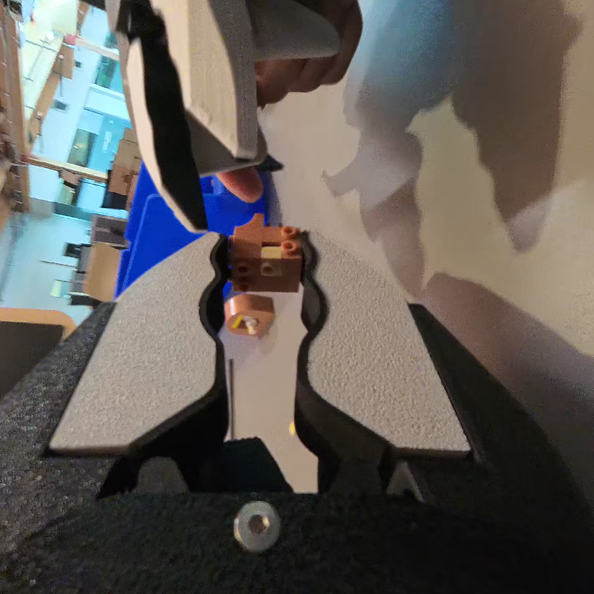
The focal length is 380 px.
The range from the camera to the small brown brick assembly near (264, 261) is 0.119 m.
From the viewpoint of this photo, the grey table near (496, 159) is 0.143 m away.
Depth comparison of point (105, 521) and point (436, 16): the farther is point (436, 16).
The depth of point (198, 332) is 0.083 m.
